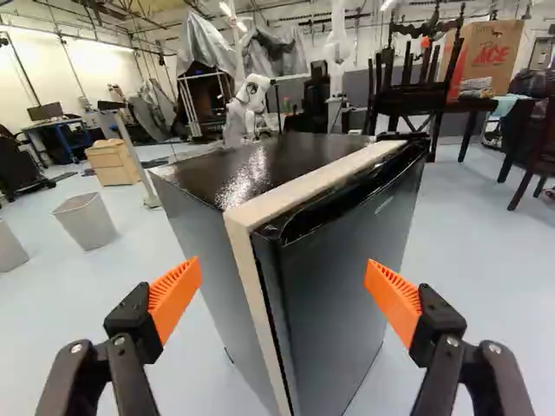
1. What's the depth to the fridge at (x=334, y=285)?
31.6 cm
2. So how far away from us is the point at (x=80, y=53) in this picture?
551.0 cm
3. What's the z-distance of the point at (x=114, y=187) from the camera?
314.8 cm
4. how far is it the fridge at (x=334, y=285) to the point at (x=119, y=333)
27.0 cm
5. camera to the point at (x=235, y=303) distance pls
38.3 cm
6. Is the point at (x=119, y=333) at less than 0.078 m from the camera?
no
